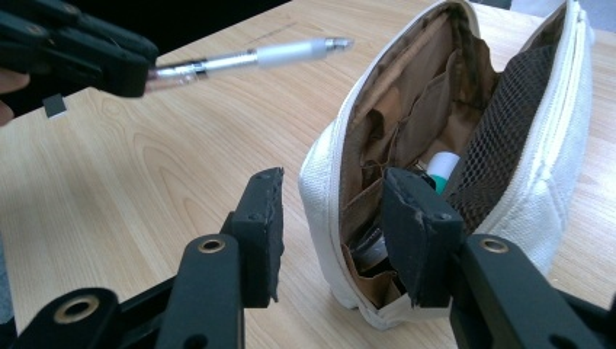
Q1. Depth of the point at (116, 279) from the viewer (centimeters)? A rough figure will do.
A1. I'd say 21 cm.

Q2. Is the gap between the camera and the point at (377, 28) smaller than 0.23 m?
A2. no

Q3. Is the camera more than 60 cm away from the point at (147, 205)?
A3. no

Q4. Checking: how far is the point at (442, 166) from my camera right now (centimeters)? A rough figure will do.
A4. I'd say 21 cm.

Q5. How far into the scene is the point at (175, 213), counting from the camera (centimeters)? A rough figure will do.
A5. Somewhere near 24 cm.

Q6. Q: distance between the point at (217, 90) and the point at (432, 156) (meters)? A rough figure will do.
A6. I get 0.24 m.

